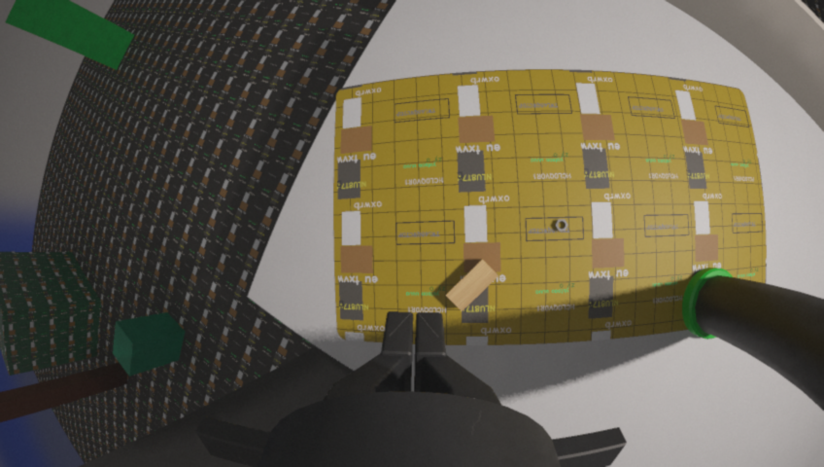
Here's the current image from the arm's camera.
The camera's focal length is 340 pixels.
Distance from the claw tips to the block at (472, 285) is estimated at 25cm.
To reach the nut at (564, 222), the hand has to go right.
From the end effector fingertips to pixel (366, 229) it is 30cm.
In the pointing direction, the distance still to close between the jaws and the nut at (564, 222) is 25cm.
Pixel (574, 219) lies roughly 31cm from the fingertips.
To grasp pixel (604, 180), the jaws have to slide right.
